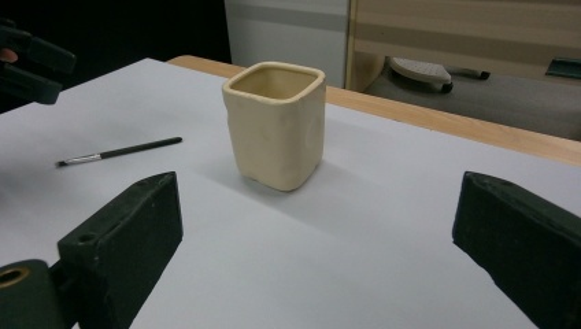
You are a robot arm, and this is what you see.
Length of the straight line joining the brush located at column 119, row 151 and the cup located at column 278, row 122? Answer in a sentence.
A string stretched from the brush to the cup would measure 244 millimetres.

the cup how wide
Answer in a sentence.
Edge to edge, the cup spans 94 millimetres.

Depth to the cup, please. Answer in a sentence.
The cup sits 252 millimetres from the camera.

